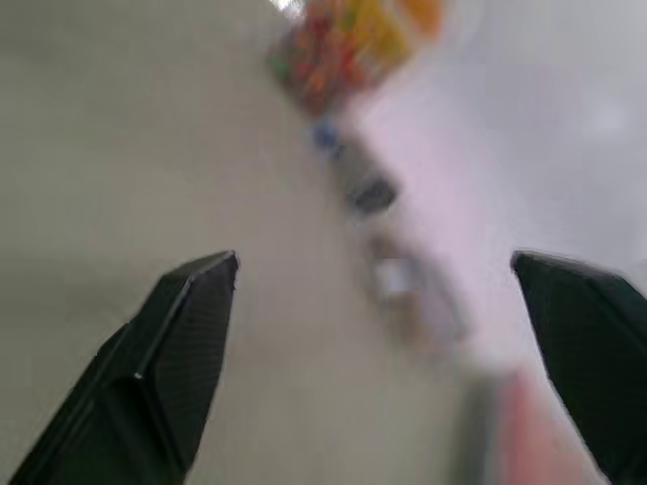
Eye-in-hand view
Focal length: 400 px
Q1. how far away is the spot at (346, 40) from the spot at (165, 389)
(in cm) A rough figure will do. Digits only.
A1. 51

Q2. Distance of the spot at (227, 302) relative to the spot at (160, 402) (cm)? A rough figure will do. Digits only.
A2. 4

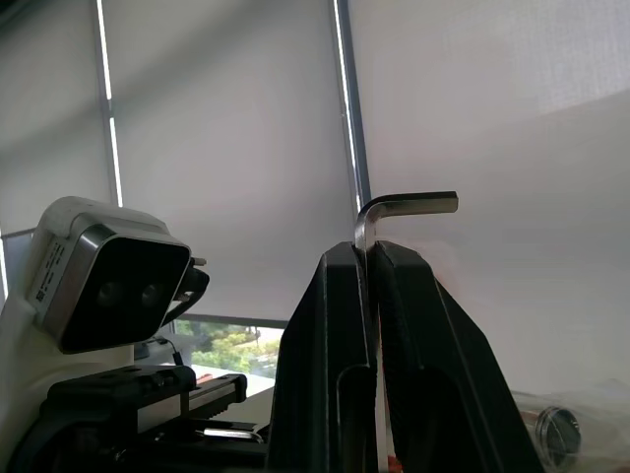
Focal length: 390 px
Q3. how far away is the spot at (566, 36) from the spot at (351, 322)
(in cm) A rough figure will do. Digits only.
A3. 63

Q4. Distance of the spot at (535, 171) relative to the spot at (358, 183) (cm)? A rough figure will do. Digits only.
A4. 31

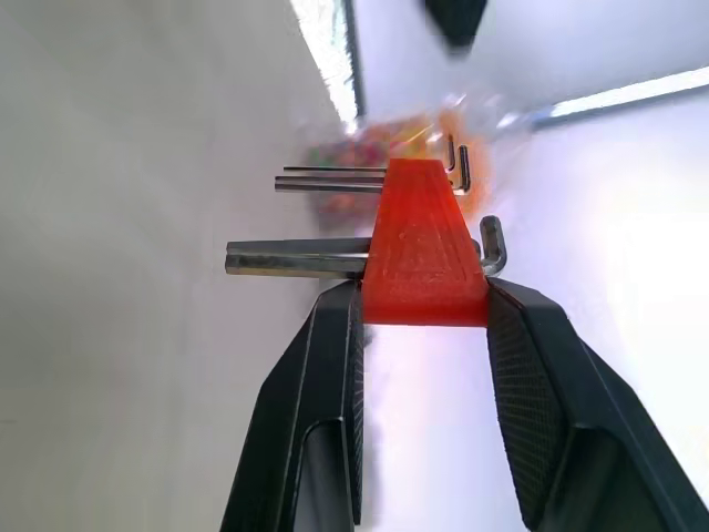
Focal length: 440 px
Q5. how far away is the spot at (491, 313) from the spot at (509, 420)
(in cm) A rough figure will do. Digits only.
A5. 2

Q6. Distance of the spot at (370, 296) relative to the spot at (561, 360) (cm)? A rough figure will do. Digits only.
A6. 4

